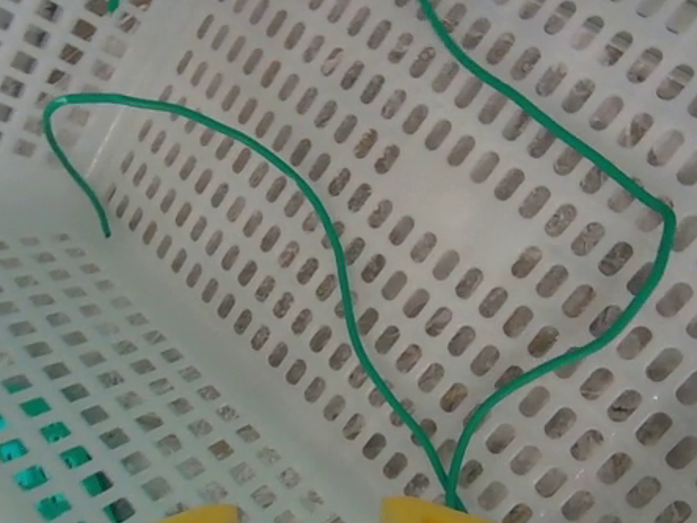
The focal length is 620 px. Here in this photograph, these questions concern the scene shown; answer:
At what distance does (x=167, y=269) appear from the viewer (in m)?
0.24

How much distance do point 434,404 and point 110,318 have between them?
0.394ft

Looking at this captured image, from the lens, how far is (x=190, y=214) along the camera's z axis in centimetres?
24.0

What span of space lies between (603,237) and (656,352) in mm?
36

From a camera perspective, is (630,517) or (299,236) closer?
(630,517)

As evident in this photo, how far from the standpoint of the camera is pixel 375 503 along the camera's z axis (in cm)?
20.5

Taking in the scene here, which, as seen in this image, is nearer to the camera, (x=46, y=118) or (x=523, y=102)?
(x=523, y=102)

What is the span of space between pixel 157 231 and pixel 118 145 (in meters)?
0.04

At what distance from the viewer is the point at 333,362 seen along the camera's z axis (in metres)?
0.21

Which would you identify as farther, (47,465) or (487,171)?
(487,171)

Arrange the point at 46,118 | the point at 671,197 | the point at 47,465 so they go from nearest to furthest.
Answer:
the point at 47,465, the point at 671,197, the point at 46,118

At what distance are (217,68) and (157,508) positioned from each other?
0.16 meters

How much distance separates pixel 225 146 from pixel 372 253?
0.07m

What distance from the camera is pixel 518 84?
0.645 feet

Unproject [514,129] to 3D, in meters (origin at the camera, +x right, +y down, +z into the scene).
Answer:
(0.051, -0.040, 0.196)

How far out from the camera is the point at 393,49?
21.2 cm

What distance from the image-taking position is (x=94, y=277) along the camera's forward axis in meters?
0.23

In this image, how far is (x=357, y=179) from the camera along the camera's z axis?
214 mm

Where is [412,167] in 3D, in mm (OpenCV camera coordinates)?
(21, -31, 207)

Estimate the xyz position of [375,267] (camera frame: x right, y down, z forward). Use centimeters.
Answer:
(0.9, 0.2, 21.1)

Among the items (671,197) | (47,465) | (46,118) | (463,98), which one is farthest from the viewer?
(46,118)

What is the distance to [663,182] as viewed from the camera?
0.592 feet
